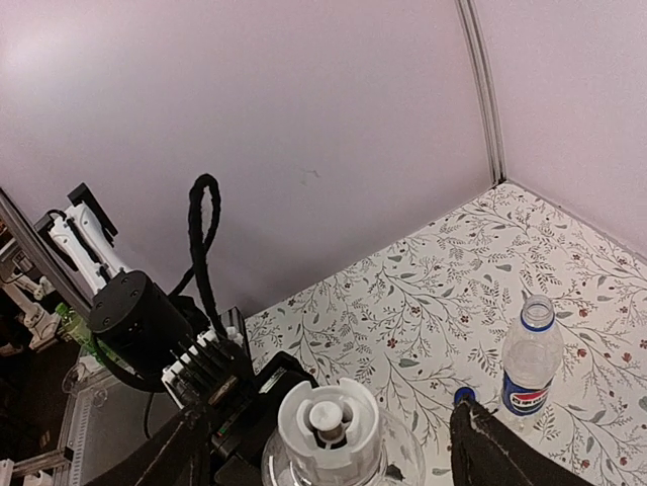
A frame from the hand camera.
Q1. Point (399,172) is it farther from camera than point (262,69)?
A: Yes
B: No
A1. A

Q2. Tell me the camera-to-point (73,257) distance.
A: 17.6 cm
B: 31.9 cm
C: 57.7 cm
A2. B

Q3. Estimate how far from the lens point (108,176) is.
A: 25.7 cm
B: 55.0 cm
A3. B

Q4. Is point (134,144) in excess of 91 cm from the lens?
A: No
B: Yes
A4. A

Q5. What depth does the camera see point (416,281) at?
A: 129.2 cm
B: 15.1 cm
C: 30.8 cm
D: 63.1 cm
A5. D

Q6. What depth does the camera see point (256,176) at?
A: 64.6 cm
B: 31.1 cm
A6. A

